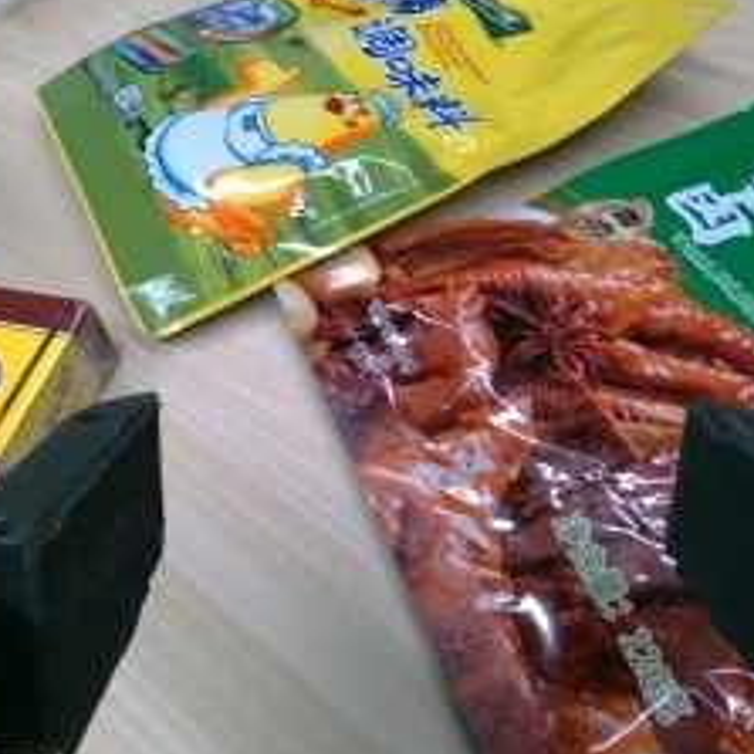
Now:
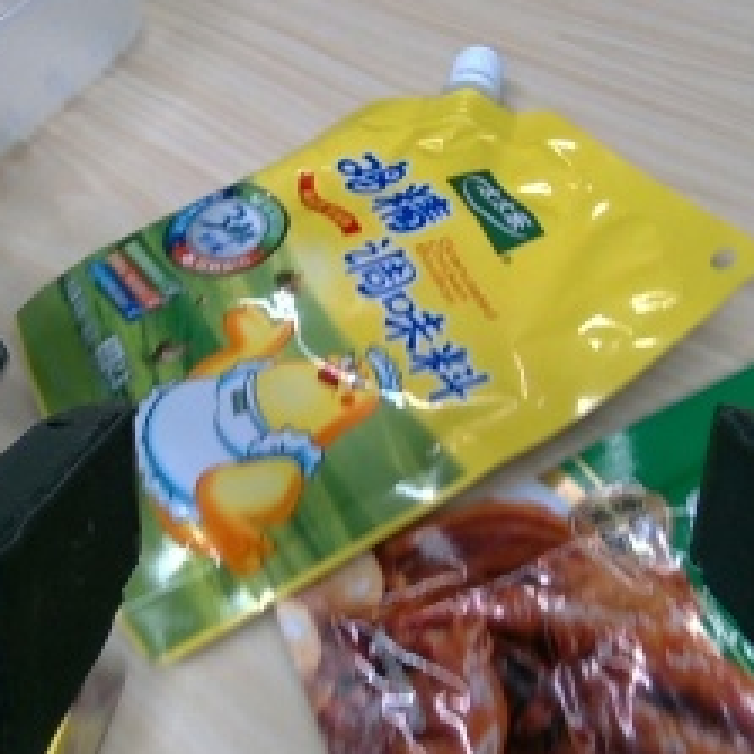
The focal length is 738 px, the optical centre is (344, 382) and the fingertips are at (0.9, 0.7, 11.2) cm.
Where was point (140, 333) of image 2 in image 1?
[157, 80]
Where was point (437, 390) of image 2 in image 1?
[434, 121]
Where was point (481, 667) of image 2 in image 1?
[473, 318]
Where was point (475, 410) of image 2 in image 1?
[468, 137]
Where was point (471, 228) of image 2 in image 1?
[468, 17]
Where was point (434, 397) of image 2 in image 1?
[431, 125]
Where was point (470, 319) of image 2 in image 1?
[465, 82]
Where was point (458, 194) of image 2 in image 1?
out of view
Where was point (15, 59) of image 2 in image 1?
out of view
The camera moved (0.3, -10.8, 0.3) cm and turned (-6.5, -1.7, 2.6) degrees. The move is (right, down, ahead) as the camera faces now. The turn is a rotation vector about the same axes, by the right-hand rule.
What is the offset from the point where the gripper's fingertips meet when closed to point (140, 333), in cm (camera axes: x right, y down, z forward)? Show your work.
Same point in image 1: (157, 80)
Lens distortion: small
With the camera's turn undone = (157, 80) rotated by (6.5, 1.7, -2.6) degrees = (155, -11)
Disparity in y = -11 - 333 = -344 px
Pixels from centre = -11 - 382 = -393 px
Depth = (focal length * move down - pixels from centre * move ahead) / disparity = (738 * (-10.8) - (-393) * 0.3) / (-344) = (-7970.4 - (-117.9)) / (-344) = -7852.5 / (-344) = 22.8 cm
Right of the camera = (x - centre x) * depth / focal length = (140 - 344) * 22.8 / 738 = -6.3 cm
Down from the camera = (y - centre y) * depth / focal length = (333 - 382) * 22.8 / 738 = -1.5 cm
From the fingertips = (right, down, depth) - fingertips = (-6.3, -1.5, 22.8) - (0.9, 0.7, 11.2) = (-7.2, -2.2, 11.6) cm
Between the fingers? no
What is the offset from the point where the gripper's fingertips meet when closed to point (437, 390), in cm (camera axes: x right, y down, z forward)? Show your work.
Same point in image 1: (434, 121)
Lens distortion: small
With the camera's turn undone = (434, 121) rotated by (6.5, 1.7, -2.6) degrees = (447, 17)
Disparity in y = 17 - 390 = -373 px
Pixels from centre = 17 - 382 = -365 px
Depth = (focal length * move down - pixels from centre * move ahead) / disparity = (738 * (-10.8) - (-365) * 0.3) / (-373) = (-7970.4 - (-109.5)) / (-373) = -7860.9 / (-373) = 21.1 cm
Right of the camera = (x - centre x) * depth / focal length = (437 - 344) * 21.1 / 738 = 2.7 cm
Down from the camera = (y - centre y) * depth / focal length = (390 - 382) * 21.1 / 738 = 0.2 cm
From the fingertips = (right, down, depth) - fingertips = (2.7, 0.2, 21.1) - (0.9, 0.7, 11.2) = (1.8, -0.5, 9.9) cm
Between the fingers? no
